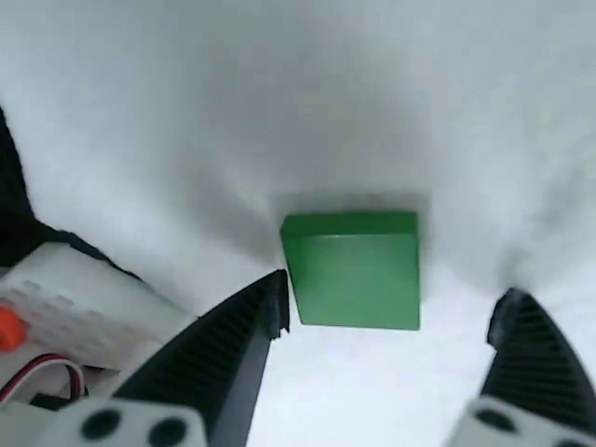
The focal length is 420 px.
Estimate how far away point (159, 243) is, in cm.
13.3
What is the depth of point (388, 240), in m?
0.106
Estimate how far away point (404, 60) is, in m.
0.089
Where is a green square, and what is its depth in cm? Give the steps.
Pixel: (354, 269)
Edge pixels: (289, 270), (419, 270)
Apparent size = 419 - 289 = 130 px
Actual size ≈ 3.5 cm
Depth = focal length * actual size / apparent size = 420 * 3.5 / 130 = 11.3 cm
